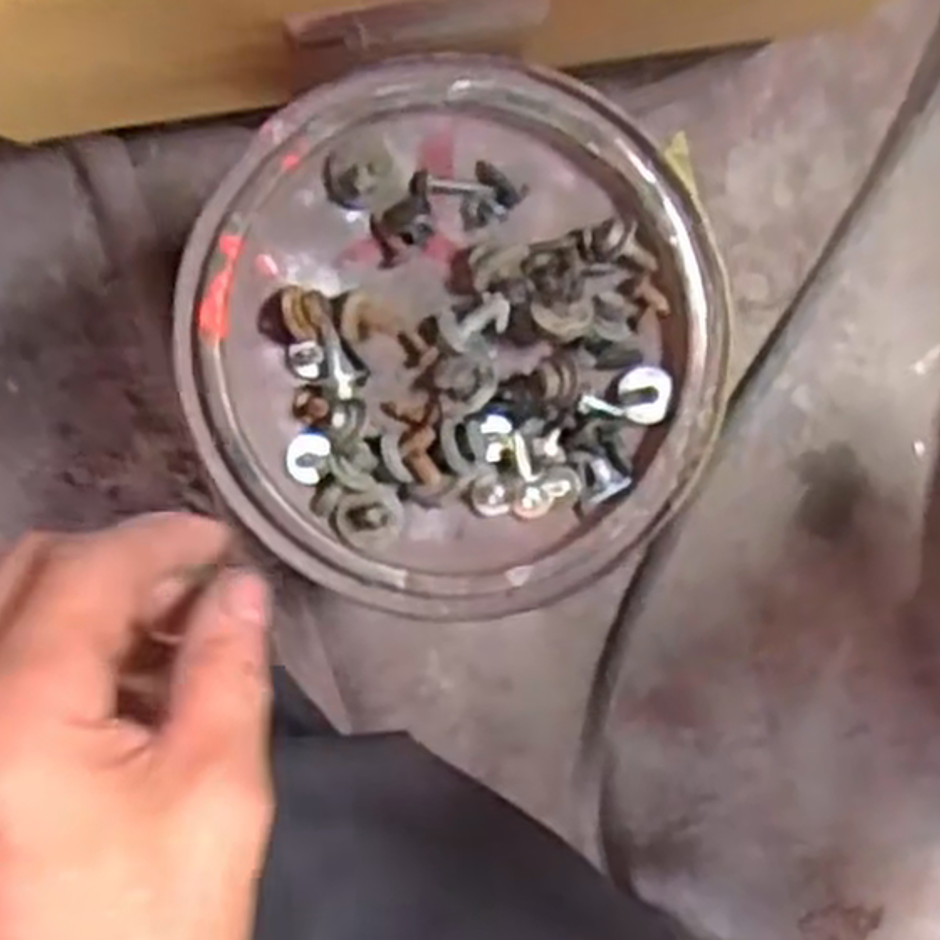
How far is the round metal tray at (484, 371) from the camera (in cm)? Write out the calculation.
Opposite edges: (449, 56), (449, 619)
Actual span ≈ 16.9 cm
Apparent span = 619 - 56 = 563 px
Focal length ≈ 1270 px
Depth = focal length * actual span / apparent span = 1270 * 16.9 / 563 = 38.1 cm
